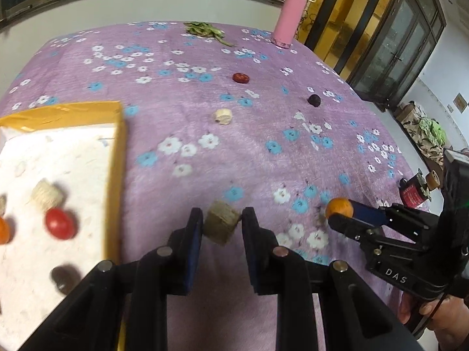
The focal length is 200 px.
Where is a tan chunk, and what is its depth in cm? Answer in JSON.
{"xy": [221, 225], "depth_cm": 10.8}
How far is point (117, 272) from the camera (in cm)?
6.4
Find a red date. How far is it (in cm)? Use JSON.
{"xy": [240, 78], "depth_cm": 32.4}
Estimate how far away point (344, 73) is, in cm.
126.3
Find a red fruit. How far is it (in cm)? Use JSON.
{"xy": [60, 224], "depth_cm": 12.2}
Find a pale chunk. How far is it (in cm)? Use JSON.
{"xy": [223, 116], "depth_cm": 24.7}
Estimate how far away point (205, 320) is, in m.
0.125
